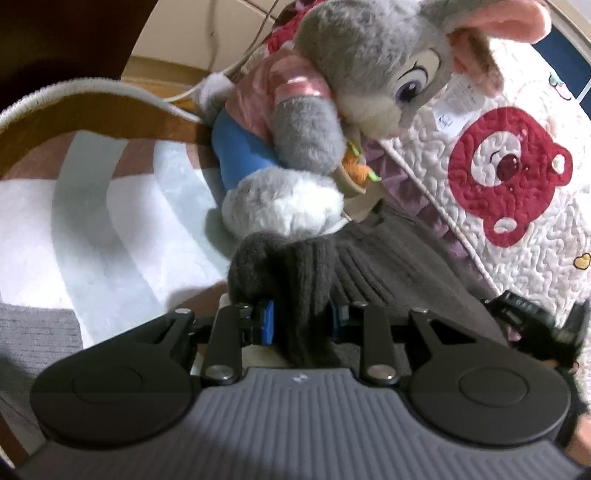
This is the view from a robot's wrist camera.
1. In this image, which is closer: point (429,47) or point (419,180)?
point (429,47)
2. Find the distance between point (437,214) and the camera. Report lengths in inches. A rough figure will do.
18
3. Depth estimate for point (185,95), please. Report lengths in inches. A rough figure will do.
16
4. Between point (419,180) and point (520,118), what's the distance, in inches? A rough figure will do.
10
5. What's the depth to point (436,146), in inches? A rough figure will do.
17
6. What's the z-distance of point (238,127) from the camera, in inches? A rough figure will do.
12
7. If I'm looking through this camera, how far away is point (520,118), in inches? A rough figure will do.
14
